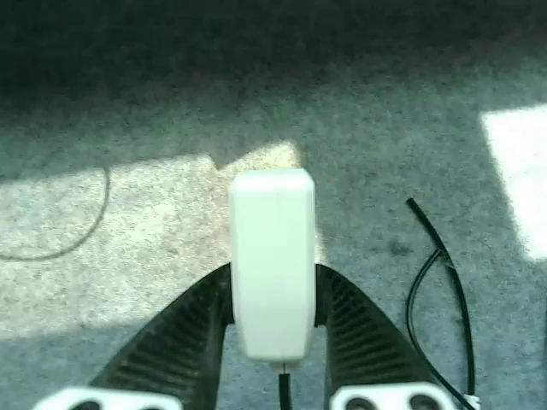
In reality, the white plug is 2.3 centimetres wide.
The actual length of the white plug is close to 5.6 centimetres.
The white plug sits 10.8 centimetres from the camera.
